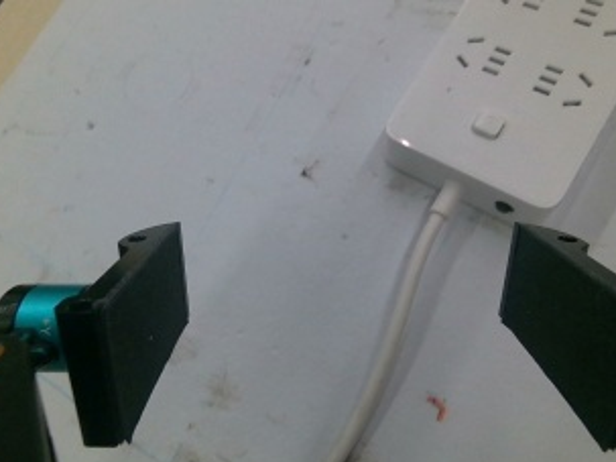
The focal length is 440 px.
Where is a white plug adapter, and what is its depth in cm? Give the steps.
Location: (497, 121)
Endpoints: (445, 34), (604, 124)
Span in pixels = sqrt((604 - 445)^2 + (124 - 34)^2) = 183 px
True span: about 8.7 cm
Distance from the camera = focal length * true span / span in pixels = 440 * 8.7 / 183 = 20.9 cm
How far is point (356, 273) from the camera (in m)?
0.23
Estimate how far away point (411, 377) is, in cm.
20.6
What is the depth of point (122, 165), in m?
0.28
